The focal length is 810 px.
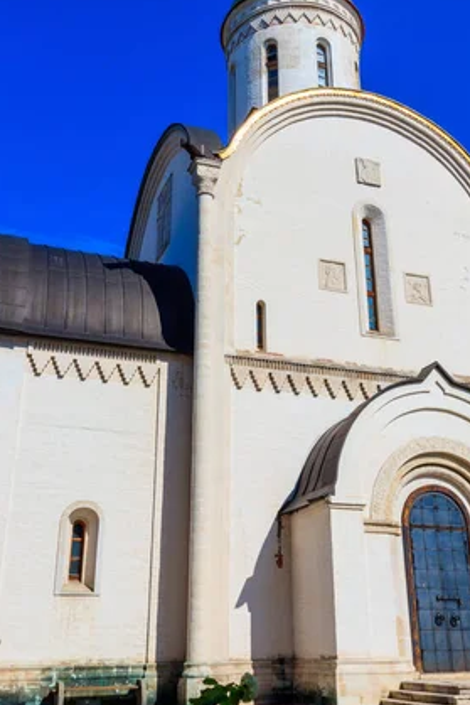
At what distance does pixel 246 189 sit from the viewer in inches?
613

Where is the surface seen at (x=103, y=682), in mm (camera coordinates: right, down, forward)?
(-1912, 4793, 12271)

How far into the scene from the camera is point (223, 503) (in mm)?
13220

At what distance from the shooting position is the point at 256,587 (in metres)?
13.1

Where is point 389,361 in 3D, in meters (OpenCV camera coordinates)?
(2.96, 0.17, 15.37)

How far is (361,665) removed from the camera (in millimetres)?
11834

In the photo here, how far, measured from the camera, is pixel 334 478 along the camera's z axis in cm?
1256

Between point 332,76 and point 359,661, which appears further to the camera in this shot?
point 332,76

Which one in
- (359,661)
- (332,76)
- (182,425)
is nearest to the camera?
(359,661)

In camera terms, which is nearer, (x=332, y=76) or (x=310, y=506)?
(x=310, y=506)

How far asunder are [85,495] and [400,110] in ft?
34.8

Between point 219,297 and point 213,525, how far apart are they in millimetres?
3976

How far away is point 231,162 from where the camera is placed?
15490 millimetres

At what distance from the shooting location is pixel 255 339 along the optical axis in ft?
47.8

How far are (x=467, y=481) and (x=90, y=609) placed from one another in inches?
261

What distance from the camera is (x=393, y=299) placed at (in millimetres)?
15846

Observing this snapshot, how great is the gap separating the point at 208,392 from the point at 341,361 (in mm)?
2868

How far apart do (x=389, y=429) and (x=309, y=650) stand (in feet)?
12.2

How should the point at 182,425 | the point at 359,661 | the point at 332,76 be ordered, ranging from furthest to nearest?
1. the point at 332,76
2. the point at 182,425
3. the point at 359,661

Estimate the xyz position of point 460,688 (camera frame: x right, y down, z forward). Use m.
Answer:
(2.99, 4.43, 10.92)

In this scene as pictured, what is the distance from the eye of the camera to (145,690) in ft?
40.2

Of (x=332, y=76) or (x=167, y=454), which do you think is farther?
(x=332, y=76)

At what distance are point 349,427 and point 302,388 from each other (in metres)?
1.63
